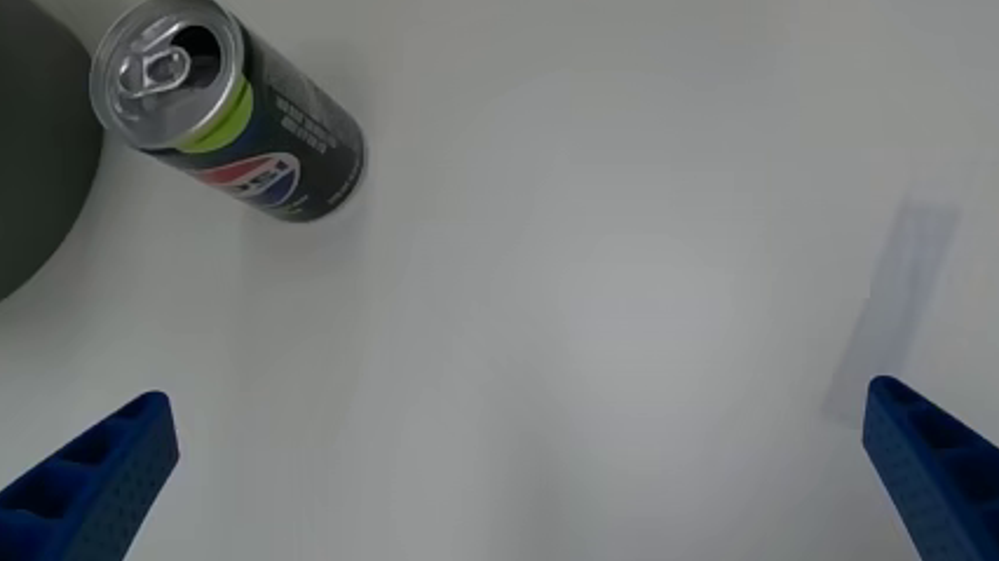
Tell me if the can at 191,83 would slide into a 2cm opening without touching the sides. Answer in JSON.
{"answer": false}
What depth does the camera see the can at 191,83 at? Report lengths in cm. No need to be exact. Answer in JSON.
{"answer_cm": 29}
